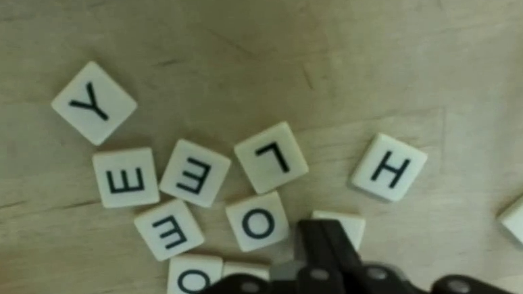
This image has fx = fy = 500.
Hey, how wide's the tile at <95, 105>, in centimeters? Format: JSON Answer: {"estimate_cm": 1.9}
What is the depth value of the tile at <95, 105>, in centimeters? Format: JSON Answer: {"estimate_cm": 15.1}
